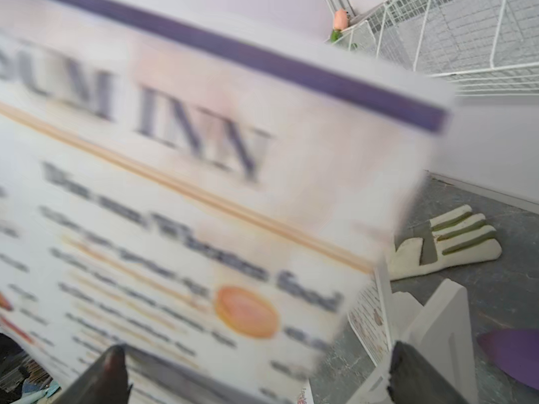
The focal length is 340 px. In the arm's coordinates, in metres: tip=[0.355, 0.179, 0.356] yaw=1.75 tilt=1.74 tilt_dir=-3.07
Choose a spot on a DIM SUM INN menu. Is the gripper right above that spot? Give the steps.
DIM SUM INN menu: at (152, 177)
Where the gripper would land: below the image
Gap right in the image ≈ 0.014 m
Gap up in the image ≈ -0.024 m (measured in the arm's xy plane; from this camera angle, the point appears above the landing spot)
Image right, in the arm's axes = (cos(yaw), sin(yaw)) = (cos(1.75), sin(1.75)) = (-0.178, 0.984)
Image up, in the arm's axes = (-sin(yaw), cos(yaw)) = (-0.984, -0.178)
Move = gap right · image right + gap up · image up = 0.014 · (-0.178, 0.984) + (-0.024) · (-0.984, -0.178) = (0.021, 0.018) m
Goal = tip + move = (0.355, 0.179) + (0.021, 0.018) = (0.376, 0.197) m
Distance to move = √(0.021² + 0.018²) = 0.028 m
Lined up (within 0.02 m)? 0.028 ≥ 0.02, so no
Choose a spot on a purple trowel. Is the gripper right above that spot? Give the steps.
Purple trowel: at (536, 355)
Where the gripper would land: below the image
Gap right in the image ≈ 0.160 m
Gap up in the image ≈ 0.234 m
Image right, in the arm's axes = (cos(yaw), sin(yaw)) = (cos(1.75), sin(1.75)) = (-0.178, 0.984)
Image up, in the arm's axes = (-sin(yaw), cos(yaw)) = (-0.984, -0.178)
Move = gap right · image right + gap up · image up = 0.160 · (-0.178, 0.984) + 0.234 · (-0.984, -0.178) = (-0.259, 0.116) m
Goal = tip + move = (0.355, 0.179) + (-0.259, 0.116) = (0.096, 0.295) m
Distance to move = √((-0.259)² + 0.116²) = 0.284 m
Lined up (within 0.02 m)? 0.284 ≥ 0.02, so no
